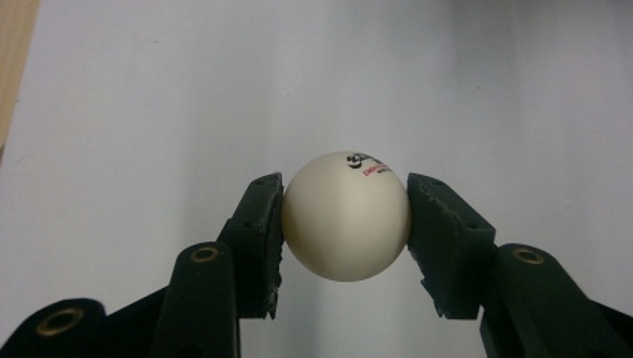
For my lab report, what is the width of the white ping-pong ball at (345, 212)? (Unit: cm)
3.2
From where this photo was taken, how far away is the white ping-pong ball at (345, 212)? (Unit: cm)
7.5
